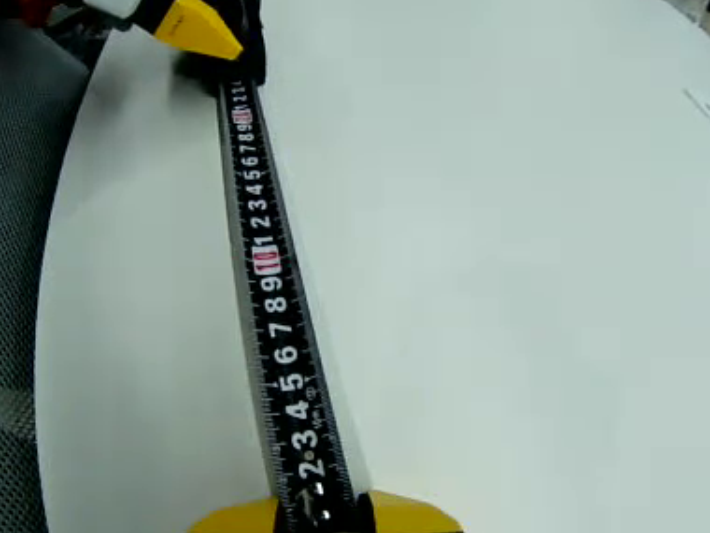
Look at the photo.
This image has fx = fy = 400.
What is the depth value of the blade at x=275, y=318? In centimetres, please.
Approximately 14.0 cm.

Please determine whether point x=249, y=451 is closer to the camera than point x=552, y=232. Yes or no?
yes

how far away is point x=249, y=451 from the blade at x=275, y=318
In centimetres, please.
I get 4.9 cm.

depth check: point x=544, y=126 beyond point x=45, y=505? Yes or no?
yes

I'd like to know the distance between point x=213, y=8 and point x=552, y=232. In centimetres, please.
I'd say 22.3 cm.

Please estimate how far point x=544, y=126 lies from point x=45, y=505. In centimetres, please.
I get 33.3 cm.

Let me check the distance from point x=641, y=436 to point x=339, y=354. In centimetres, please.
They're about 13.8 cm apart.

